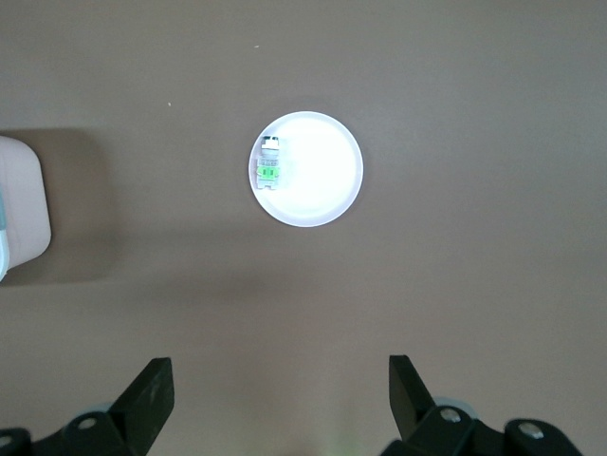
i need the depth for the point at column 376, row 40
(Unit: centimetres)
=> 57.9 cm
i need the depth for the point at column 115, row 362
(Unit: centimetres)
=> 65.4 cm
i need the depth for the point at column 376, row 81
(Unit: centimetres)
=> 58.8 cm
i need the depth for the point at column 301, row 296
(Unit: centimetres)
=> 64.1 cm
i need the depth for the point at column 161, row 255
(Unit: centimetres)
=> 62.6 cm
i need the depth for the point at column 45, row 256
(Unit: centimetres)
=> 62.2 cm
